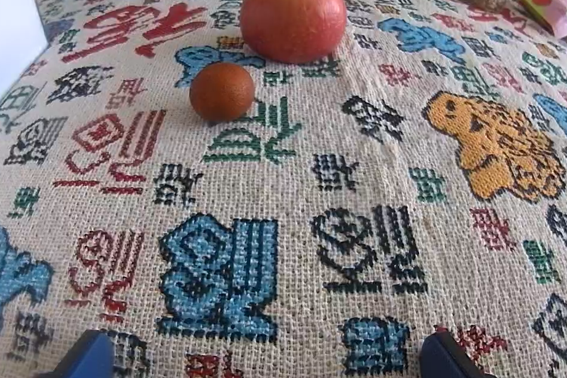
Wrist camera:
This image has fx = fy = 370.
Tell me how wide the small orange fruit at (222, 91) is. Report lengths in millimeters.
32
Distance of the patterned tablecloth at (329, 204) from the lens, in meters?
0.150
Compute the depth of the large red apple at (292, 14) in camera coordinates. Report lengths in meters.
0.185
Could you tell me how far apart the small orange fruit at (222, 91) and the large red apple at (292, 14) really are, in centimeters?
7.1
